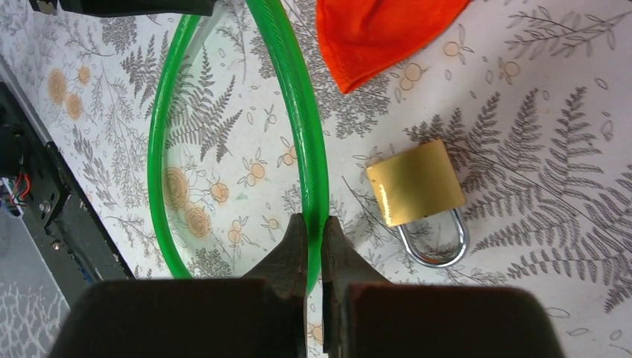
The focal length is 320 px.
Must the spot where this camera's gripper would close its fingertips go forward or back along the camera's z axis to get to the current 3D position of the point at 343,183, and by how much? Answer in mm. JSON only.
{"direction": "forward", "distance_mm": 72}

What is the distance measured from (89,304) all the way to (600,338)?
0.739ft

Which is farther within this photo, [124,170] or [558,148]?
[124,170]

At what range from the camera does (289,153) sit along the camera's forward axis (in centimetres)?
23.8

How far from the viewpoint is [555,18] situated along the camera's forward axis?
0.530 feet

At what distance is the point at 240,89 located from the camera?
25.2 centimetres

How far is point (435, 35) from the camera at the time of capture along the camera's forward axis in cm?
17.7

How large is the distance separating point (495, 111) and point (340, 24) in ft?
0.345

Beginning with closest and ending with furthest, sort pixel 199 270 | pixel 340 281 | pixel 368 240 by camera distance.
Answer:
pixel 340 281, pixel 368 240, pixel 199 270

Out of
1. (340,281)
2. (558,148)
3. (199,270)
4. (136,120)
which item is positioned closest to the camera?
(340,281)

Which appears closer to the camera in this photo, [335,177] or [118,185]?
[335,177]

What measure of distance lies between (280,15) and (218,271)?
0.225 meters

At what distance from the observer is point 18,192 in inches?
15.83

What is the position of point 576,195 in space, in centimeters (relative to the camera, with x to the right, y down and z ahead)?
(13.3, 0.7, 16.4)

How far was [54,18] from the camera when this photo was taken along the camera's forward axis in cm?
35.6

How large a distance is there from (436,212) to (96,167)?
13.82 inches

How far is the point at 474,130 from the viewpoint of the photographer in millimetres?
183

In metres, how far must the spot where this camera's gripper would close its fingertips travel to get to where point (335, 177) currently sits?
0.078

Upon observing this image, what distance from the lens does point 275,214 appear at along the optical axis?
0.248m

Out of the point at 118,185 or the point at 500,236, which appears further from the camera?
the point at 118,185

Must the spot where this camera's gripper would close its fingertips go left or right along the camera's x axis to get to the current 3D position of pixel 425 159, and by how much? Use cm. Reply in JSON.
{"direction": "right", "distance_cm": 6.0}

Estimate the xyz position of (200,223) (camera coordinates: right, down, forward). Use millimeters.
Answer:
(-105, 36, 284)

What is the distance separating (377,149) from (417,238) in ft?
0.202

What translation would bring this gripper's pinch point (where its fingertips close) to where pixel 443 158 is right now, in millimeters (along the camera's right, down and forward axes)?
(70, -32, 28)

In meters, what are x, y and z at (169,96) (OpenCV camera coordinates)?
(-0.129, -0.074, 0.276)

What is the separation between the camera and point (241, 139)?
256mm

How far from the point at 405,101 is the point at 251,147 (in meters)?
0.121
